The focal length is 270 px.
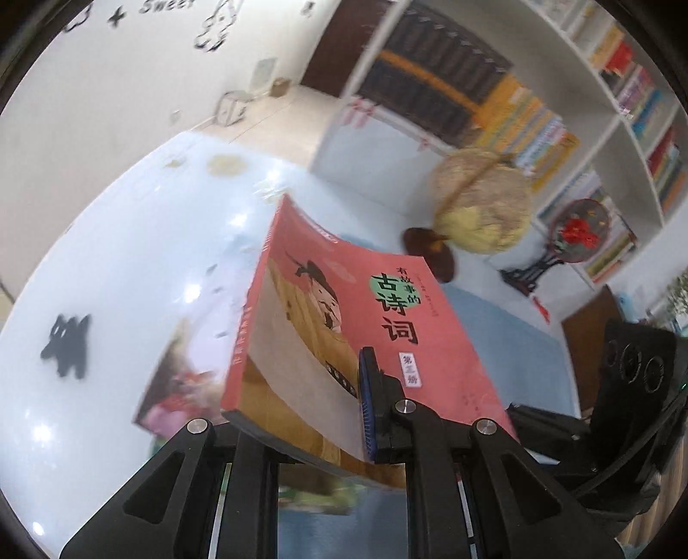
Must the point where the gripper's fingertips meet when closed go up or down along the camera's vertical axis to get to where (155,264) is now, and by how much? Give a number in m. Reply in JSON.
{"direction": "up", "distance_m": 0.062}

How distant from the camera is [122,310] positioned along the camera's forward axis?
220mm

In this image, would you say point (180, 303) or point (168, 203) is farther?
point (168, 203)

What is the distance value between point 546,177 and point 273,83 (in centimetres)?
340.3

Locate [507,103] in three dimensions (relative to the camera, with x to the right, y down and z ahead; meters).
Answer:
(0.331, -0.365, 0.354)

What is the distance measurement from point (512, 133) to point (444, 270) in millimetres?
343

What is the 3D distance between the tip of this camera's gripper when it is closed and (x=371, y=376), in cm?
2.9

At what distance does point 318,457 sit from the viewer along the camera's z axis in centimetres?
6.6

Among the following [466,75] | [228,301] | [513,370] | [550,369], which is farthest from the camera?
[550,369]

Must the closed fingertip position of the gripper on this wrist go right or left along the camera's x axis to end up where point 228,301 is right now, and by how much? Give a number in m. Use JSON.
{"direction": "left", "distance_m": 0.103}

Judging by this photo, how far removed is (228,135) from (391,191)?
6.469ft

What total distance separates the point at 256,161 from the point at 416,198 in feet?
1.106

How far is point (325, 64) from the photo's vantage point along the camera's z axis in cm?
320.3

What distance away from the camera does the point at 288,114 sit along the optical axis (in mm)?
2504

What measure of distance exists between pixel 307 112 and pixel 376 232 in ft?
10.141

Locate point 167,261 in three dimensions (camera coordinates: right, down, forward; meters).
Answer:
(-0.216, -0.032, 0.277)

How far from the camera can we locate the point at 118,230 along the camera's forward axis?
0.860 ft

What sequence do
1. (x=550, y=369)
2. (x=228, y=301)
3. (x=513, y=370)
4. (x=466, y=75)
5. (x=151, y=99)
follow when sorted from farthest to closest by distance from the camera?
(x=151, y=99) → (x=550, y=369) → (x=513, y=370) → (x=466, y=75) → (x=228, y=301)

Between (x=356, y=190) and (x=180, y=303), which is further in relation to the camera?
(x=356, y=190)

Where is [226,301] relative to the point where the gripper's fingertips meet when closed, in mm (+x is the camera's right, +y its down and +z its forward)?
(-105, -21, 97)

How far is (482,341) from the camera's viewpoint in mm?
423

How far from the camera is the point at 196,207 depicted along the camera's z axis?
342 millimetres

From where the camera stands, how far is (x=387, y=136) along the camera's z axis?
431mm

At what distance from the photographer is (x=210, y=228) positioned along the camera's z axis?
33.2 centimetres

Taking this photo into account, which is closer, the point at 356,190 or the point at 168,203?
the point at 168,203

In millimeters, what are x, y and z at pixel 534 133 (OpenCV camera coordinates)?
(414, -328, 379)

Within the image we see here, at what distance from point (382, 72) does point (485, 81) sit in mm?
192
